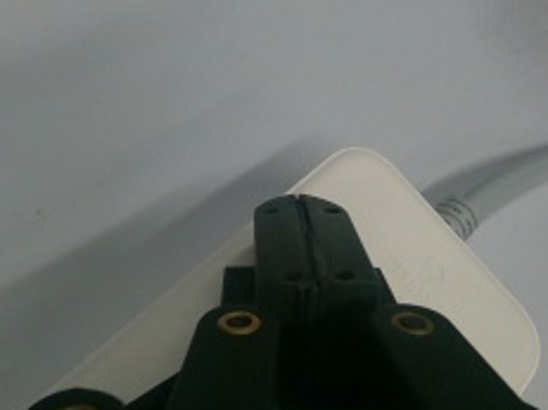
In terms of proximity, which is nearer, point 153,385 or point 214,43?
point 153,385

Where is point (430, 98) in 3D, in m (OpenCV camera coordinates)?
(0.054, -0.037, 0.180)

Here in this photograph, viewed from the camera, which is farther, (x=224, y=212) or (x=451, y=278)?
(x=224, y=212)

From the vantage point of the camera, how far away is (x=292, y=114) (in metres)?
0.161

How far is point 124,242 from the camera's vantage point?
13.3 centimetres

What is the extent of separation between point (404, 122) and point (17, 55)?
12.0 centimetres

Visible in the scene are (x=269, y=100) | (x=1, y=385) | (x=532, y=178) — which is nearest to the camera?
(x=1, y=385)

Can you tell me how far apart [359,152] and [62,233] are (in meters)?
0.078

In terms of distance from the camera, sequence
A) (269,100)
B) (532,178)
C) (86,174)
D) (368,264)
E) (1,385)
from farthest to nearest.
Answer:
(532,178) > (269,100) > (86,174) > (1,385) > (368,264)

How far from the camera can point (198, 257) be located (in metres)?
0.138

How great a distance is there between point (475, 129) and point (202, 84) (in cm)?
9.5

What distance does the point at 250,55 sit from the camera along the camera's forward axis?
164mm

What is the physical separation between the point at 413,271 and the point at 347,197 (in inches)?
0.91

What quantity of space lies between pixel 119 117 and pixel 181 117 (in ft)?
0.058

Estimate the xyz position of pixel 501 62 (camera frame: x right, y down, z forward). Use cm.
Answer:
(8.5, -5.3, 19.6)

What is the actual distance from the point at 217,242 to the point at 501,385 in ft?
0.299

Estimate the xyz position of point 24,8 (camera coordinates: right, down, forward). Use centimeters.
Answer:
(-7.2, -5.7, 14.6)

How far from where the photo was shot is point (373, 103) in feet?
0.564

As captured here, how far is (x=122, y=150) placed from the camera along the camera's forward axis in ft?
0.463

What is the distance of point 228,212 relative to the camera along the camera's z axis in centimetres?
14.5

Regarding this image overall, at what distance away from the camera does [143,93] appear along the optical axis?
14.9 centimetres

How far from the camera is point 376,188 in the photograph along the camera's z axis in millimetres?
127

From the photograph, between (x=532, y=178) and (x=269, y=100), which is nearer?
(x=269, y=100)
